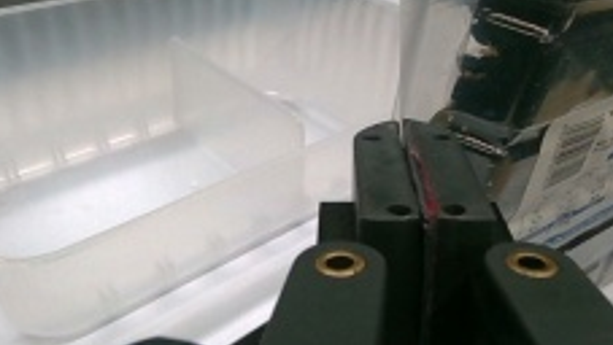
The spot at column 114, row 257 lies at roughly 22.9 centimeters from the camera.
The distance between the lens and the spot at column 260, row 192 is 26.7 centimeters.
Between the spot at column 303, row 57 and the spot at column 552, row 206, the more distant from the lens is the spot at column 303, row 57.
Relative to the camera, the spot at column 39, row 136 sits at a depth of 32.7 centimeters.
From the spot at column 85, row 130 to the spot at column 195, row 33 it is 8.8 centimeters.
